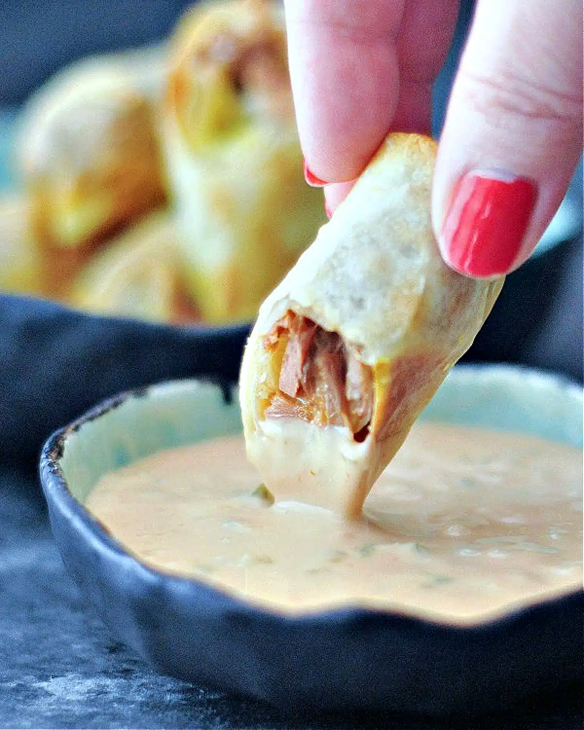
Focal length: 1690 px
open gripper how much for the crispy wrapper at pixel column 357, row 338? Use m.

~0.027 meters

